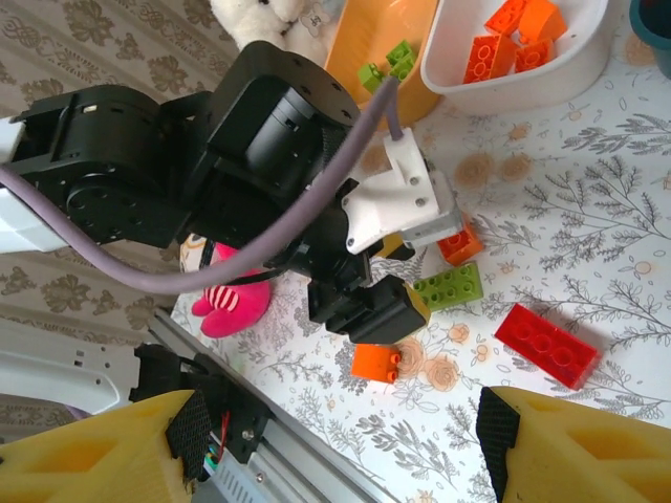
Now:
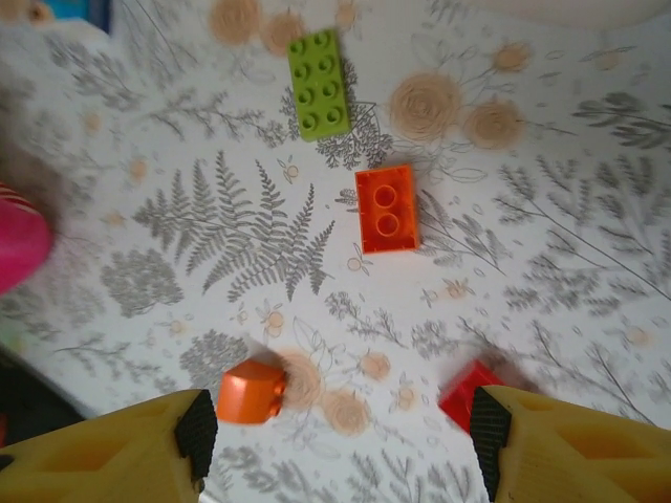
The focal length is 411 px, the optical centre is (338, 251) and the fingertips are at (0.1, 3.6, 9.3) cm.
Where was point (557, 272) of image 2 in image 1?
[573, 239]
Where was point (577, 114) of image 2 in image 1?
[564, 147]
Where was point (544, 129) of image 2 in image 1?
[545, 160]
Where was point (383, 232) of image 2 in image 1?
[452, 243]
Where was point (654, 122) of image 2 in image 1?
[614, 135]
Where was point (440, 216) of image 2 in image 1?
[490, 226]
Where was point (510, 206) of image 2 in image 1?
[533, 208]
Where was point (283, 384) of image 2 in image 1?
[397, 355]
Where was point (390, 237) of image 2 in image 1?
[457, 245]
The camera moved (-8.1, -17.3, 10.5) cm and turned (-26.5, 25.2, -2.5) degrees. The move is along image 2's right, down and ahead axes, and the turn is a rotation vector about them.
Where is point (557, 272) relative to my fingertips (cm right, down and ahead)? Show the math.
Same point in image 1: (573, 239)
Lens distortion: small
Without the rotation = (573, 239) rotated by (26.5, -25.2, 2.5) degrees = (386, 52)
Disparity in y = 52 − 272 = -220 px
Pixels from centre = 52 − 251 = -199 px
Depth = (focal length × move down − pixels from centre × move ahead) ÷ disparity = (411 × (-17.3) − (-199) × 10.5) ÷ (-220) = (-7110.3 − (-2089.5)) ÷ (-220) = -5020.8 ÷ (-220) = 22.8 cm
Right of the camera ≈ 12.3 cm
Down from the camera ≈ 1.2 cm
Offset = (right, down, depth) − fingertips = (12.3, 1.2, 22.8) − (0.1, 3.6, 9.3) = (12.2, -2.4, 13.5) cm
Between the fingers? no
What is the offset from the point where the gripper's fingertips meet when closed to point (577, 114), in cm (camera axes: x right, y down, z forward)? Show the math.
Same point in image 1: (564, 147)
Lens distortion: small
Without the rotation = (564, 147) rotated by (26.5, -25.2, 2.5) degrees = (397, -59)
Disparity in x = 397 − 577 = -180 px
Pixels from centre = 397 − 338 = 59 px
Depth = (focal length × move right − pixels from centre × move ahead) ÷ disparity = (411 × (-8.1) − 59 × 10.5) ÷ (-180) = (-3329.1 − 619.5) ÷ (-180) = -3948.6 ÷ (-180) = 21.9 cm
Right of the camera ≈ 12.9 cm
Down from the camera ≈ -7.4 cm
Offset = (right, down, depth) − fingertips = (12.9, -7.4, 21.9) − (0.1, 3.6, 9.3) = (12.8, -11.0, 12.6) cm
Between the fingers? no
